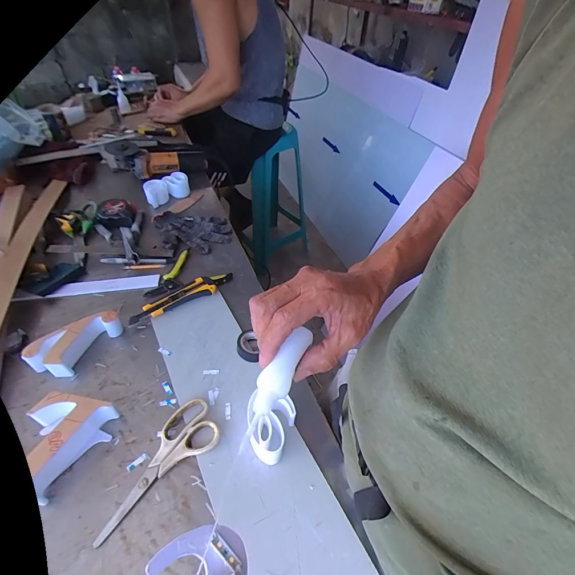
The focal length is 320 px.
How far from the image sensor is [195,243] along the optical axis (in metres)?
0.752

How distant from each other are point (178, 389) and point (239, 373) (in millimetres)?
97

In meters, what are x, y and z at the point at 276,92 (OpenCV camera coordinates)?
(-0.040, -0.747, 1.230)

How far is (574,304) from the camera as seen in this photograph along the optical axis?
16.5 centimetres

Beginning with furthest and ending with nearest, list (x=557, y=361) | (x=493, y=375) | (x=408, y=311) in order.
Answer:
(x=408, y=311), (x=493, y=375), (x=557, y=361)

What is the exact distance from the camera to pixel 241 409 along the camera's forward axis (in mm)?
484

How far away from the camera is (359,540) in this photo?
37.8 centimetres

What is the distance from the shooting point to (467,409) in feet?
0.750

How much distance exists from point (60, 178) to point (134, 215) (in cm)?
32.5

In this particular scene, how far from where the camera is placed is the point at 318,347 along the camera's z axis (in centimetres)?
28.0

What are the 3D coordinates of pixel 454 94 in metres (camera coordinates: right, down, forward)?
(0.639, -0.737, 1.228)

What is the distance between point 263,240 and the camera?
1.804m

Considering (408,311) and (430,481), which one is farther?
(408,311)

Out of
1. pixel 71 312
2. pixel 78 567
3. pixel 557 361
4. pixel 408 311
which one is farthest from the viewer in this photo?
pixel 71 312

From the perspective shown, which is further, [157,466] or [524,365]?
[157,466]

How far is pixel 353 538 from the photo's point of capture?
0.379 metres

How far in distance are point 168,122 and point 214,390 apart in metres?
1.062

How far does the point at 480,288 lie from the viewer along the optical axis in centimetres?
22.6

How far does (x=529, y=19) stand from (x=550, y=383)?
0.754ft

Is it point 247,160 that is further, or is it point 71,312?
point 247,160

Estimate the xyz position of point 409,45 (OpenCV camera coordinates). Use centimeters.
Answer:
(62.4, -123.1, 163.4)

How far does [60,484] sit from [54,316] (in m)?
0.306

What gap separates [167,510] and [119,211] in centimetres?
64.5
